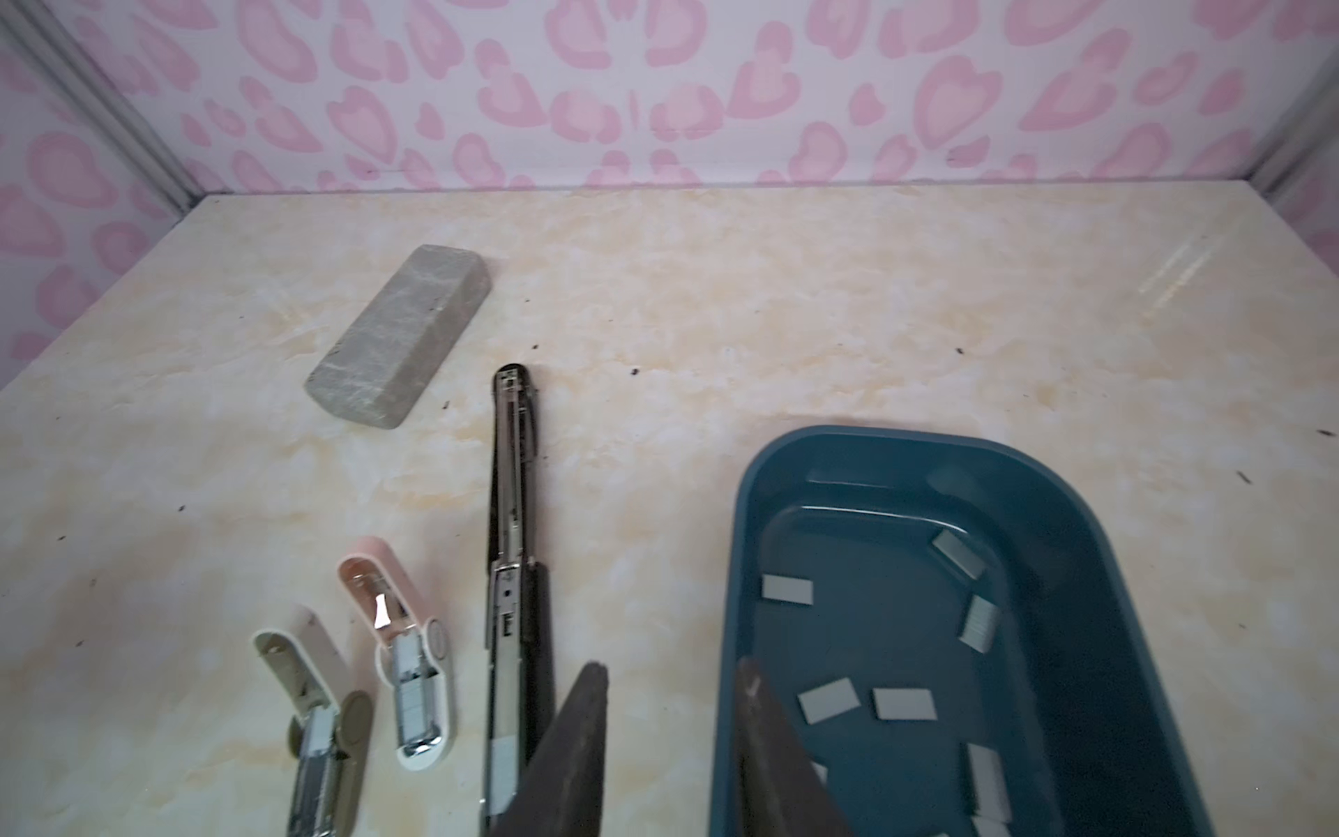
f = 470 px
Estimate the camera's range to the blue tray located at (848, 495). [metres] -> 0.280 m
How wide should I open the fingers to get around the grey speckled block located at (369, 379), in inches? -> 2.9 in
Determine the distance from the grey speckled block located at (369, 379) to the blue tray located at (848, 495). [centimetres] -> 33.5 cm
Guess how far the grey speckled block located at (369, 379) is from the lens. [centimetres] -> 33.8 cm
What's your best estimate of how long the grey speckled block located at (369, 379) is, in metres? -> 0.164 m
